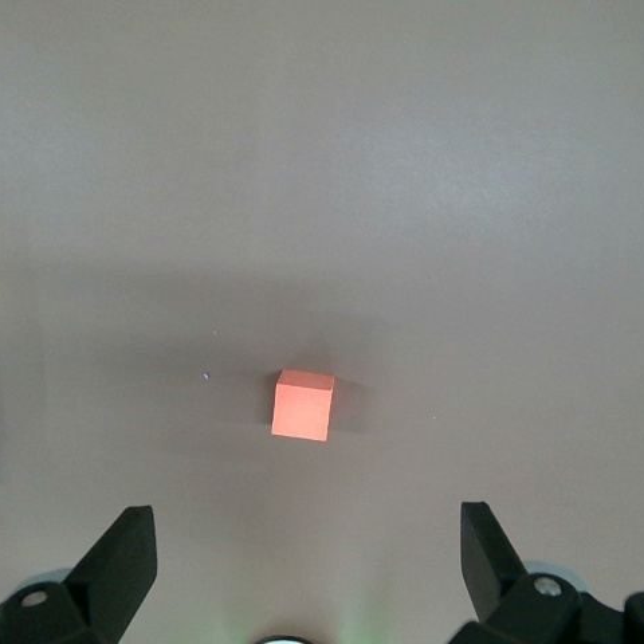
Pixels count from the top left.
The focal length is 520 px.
**Which direction and how far sideways to align the fingertips with the orange cube at (302,401) (centimetres)? Use a full sentence.**
To be in line with the orange cube at (302,401), the fingertips should slide 3.0 cm to the left.

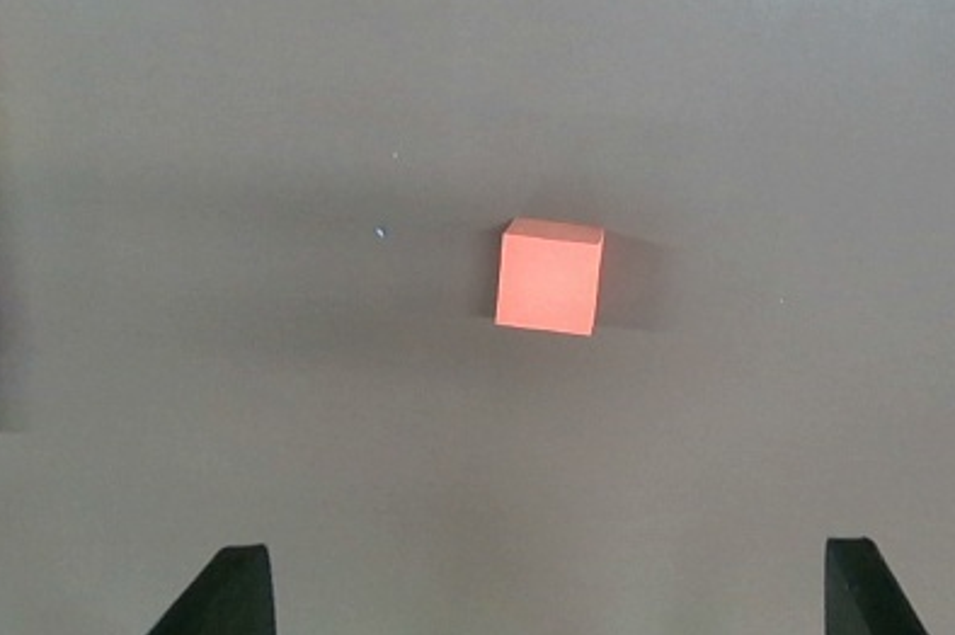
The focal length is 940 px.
**Which direction and how far sideways to align the fingertips with the orange cube at (549,272) (centimetres)? Use a full sentence.**
To be in line with the orange cube at (549,272), the fingertips should slide 2.5 cm to the left.

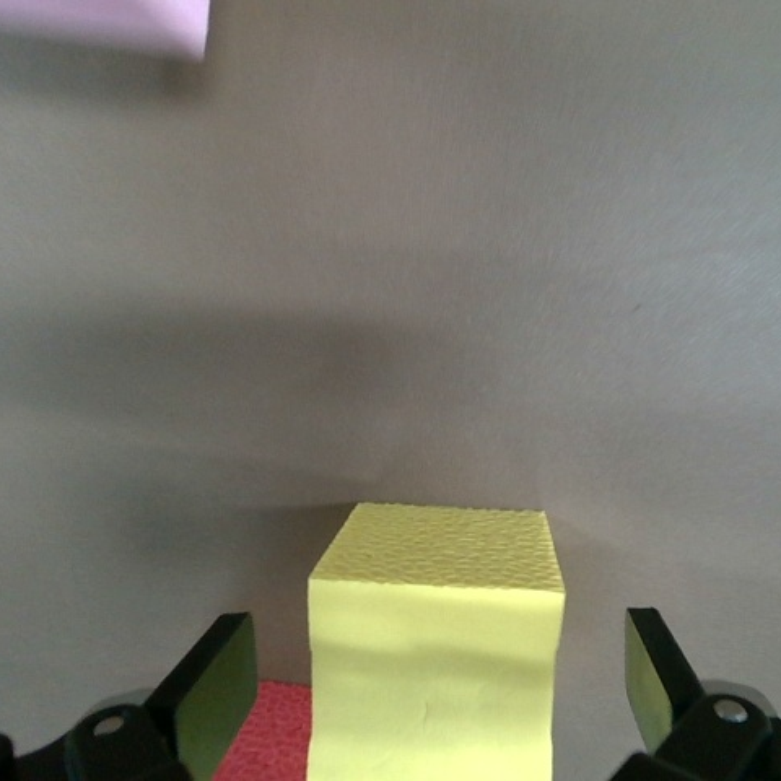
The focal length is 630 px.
**Which direction and how far sideways to align the fingertips with the pink cube at (150,25) (centimetres)? Use a full sentence.**
To be in line with the pink cube at (150,25), the fingertips should slide 8.8 cm to the left.

